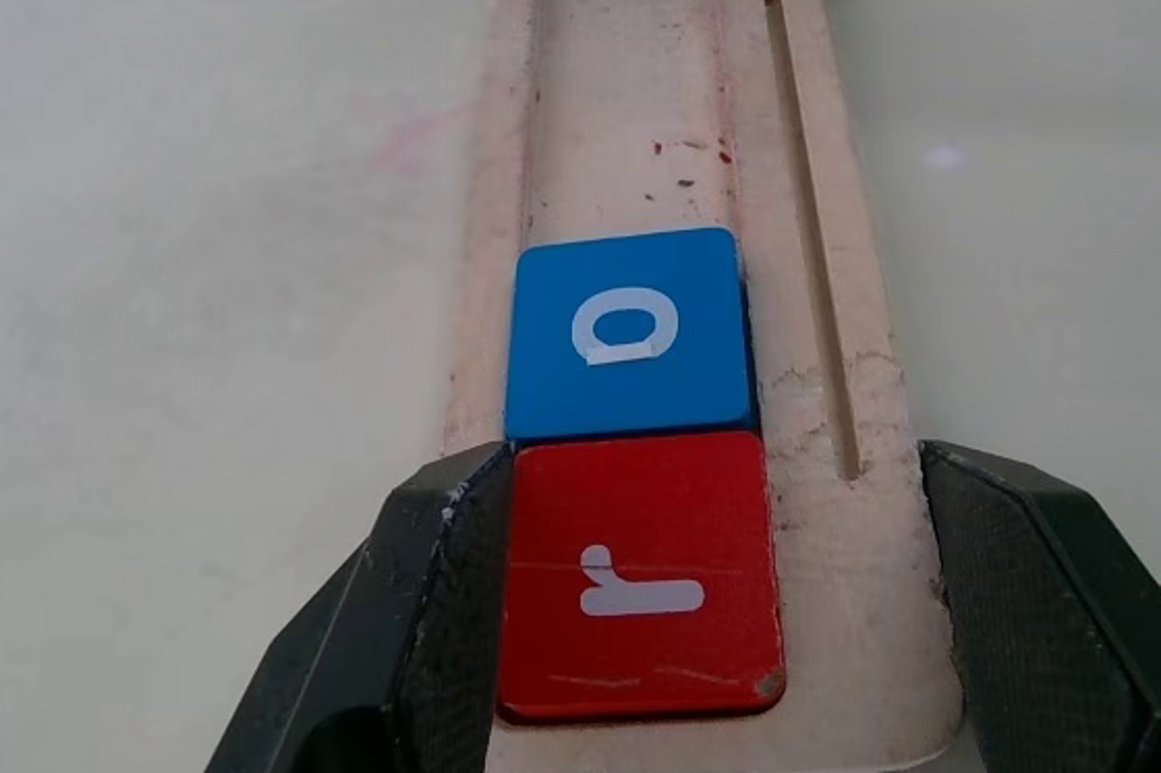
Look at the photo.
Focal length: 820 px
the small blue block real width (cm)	3.2
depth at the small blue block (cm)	11.1
